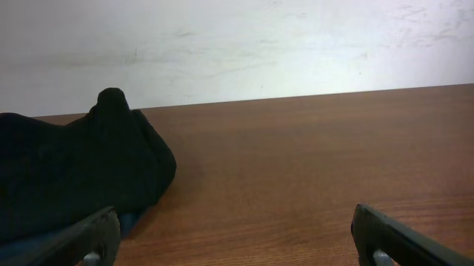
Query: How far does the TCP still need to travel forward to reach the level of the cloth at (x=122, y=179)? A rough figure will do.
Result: 16 centimeters
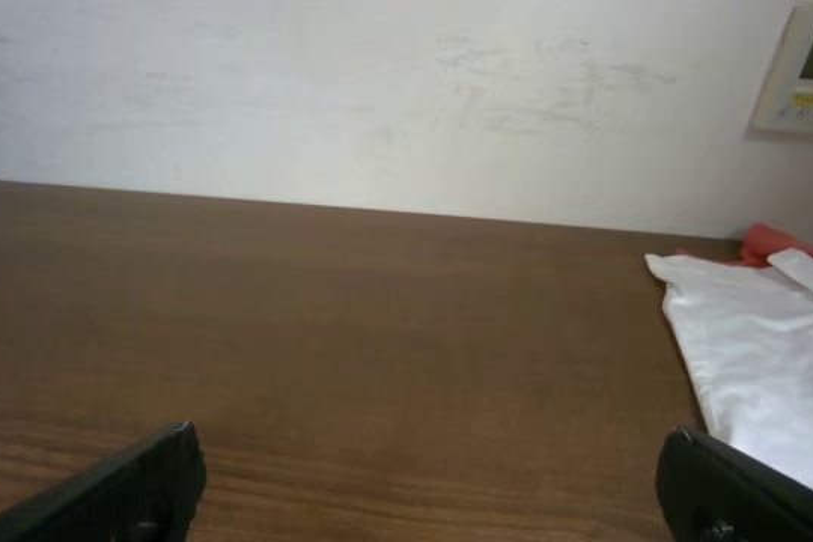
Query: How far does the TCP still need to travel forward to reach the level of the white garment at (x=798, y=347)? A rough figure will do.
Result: 27 centimeters
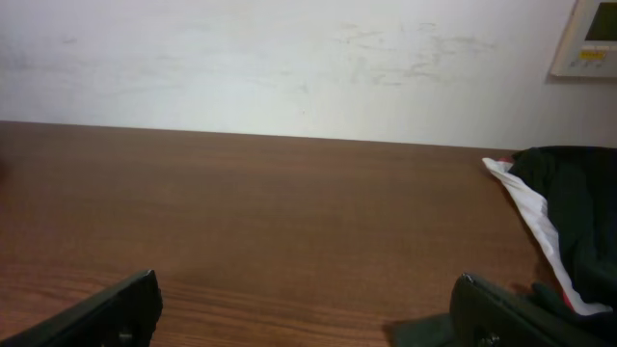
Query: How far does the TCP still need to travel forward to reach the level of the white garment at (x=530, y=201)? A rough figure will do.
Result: 30 centimeters
